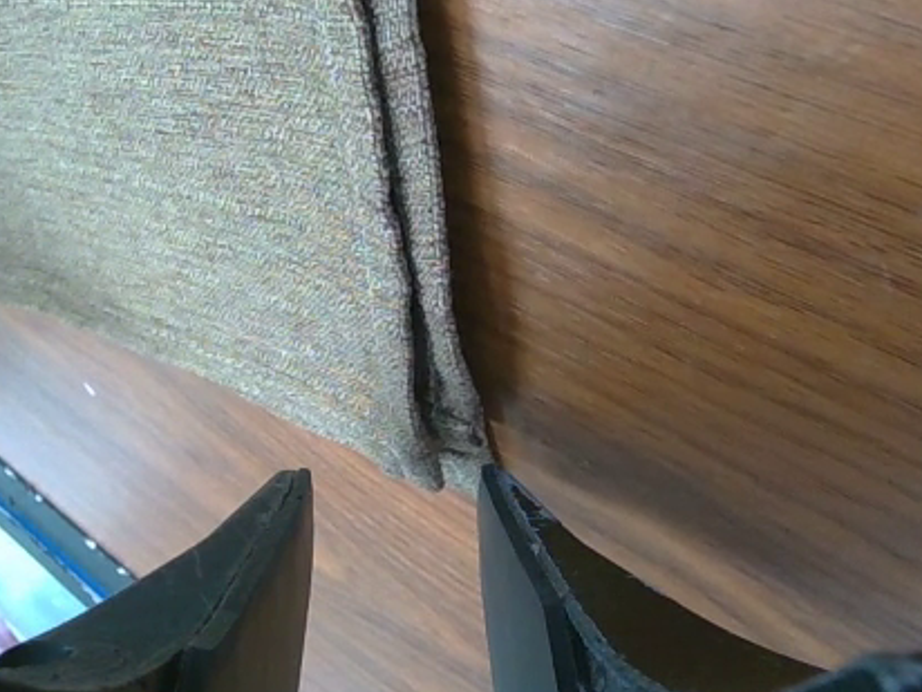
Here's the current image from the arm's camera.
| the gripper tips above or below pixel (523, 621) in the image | above |
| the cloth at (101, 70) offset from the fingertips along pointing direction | 66mm |
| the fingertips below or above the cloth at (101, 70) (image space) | below |
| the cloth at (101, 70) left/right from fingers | left: 54mm |
